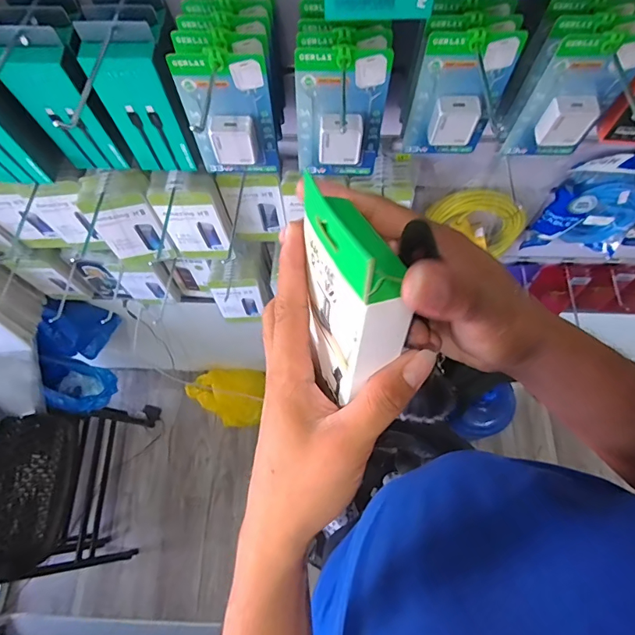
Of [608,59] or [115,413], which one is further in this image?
[115,413]

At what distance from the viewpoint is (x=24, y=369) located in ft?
3.549

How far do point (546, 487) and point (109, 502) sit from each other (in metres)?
1.743

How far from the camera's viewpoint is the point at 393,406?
218 mm

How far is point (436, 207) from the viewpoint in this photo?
68.2 centimetres

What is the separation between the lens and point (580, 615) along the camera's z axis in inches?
7.17

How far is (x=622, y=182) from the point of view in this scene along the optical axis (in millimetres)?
616

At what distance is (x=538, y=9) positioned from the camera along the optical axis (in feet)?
1.302

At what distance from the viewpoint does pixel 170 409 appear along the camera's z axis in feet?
5.879

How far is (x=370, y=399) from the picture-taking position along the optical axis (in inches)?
8.70

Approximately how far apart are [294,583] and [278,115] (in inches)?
18.36

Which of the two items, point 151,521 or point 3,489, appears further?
point 151,521

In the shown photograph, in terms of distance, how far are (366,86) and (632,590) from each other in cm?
39.4

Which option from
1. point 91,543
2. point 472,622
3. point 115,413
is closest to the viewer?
point 472,622

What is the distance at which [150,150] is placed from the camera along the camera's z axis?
0.505m

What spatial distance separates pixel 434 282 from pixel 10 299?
0.908 meters

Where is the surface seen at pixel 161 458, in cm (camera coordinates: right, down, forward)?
(-64.0, 57.6, 177.0)

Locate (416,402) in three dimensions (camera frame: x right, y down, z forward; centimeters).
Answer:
(8.3, 7.1, 36.1)

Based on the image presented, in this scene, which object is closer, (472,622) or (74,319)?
(472,622)

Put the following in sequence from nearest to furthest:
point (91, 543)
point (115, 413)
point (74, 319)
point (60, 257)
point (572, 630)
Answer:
1. point (572, 630)
2. point (60, 257)
3. point (74, 319)
4. point (91, 543)
5. point (115, 413)

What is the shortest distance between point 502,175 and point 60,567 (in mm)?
1541

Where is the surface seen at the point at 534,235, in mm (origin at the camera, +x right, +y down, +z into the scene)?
(379, -142, 754)

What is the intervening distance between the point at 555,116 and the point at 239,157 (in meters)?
0.315
